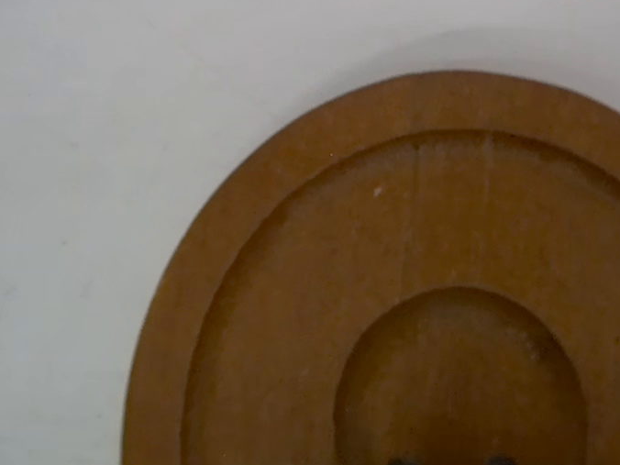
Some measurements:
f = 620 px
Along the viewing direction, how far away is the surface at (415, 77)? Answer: Close to 102 millimetres.
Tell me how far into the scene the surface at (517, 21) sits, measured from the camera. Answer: Looks like 107 millimetres.
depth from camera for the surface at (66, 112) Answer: It's roughly 134 millimetres from the lens.
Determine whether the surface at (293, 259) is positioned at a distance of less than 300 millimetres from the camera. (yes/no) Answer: yes
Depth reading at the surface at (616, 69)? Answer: 101 millimetres from the camera.
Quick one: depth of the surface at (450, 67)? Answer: Approximately 111 millimetres.
